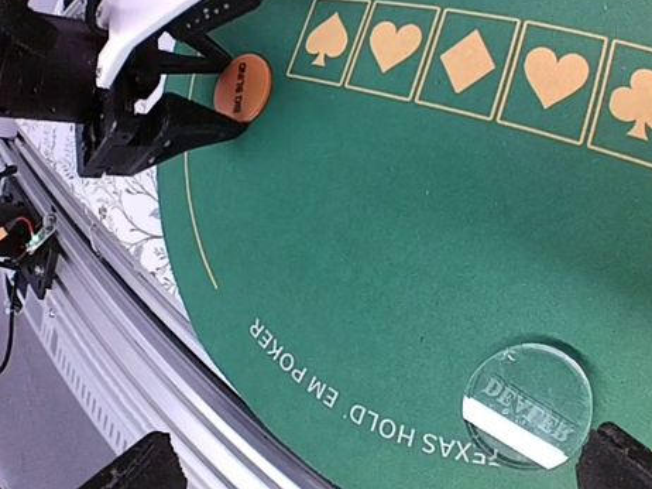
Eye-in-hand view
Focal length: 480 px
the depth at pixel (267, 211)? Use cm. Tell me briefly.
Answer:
28.8 centimeters, roughly.
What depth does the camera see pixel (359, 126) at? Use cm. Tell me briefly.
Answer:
Around 25.4 centimeters.
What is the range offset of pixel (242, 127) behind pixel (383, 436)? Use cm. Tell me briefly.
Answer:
About 5.5 centimeters.
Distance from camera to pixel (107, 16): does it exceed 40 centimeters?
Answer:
nope
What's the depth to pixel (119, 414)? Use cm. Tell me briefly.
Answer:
Somewhere near 37.5 centimeters.
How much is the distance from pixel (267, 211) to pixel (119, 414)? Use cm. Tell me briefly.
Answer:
The distance is about 23.8 centimeters.
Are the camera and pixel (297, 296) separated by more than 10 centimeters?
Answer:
yep
